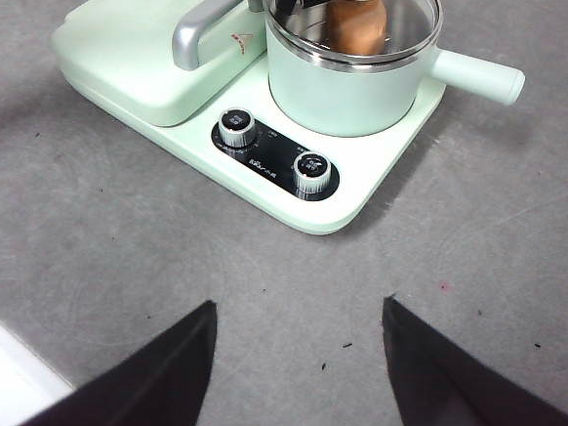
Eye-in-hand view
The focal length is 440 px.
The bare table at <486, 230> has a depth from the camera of 434 millimeters.
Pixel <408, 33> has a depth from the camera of 417 millimeters.
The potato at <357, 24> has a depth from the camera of 383 millimeters.
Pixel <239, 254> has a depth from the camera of 418 millimeters.
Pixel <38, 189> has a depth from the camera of 454 millimeters.
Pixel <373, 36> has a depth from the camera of 387 millimeters.
